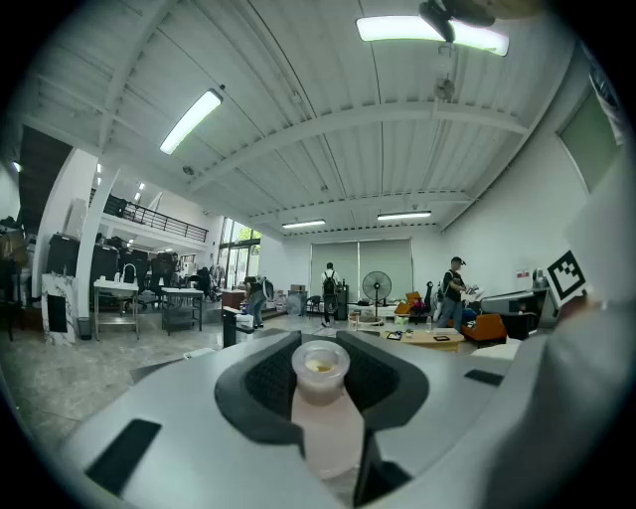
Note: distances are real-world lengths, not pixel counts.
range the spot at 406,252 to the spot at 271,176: 4.74 m
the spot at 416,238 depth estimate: 4.60 m
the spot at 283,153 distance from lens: 2.09 m
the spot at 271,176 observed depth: 2.65 m
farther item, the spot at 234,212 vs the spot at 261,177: The spot at 234,212
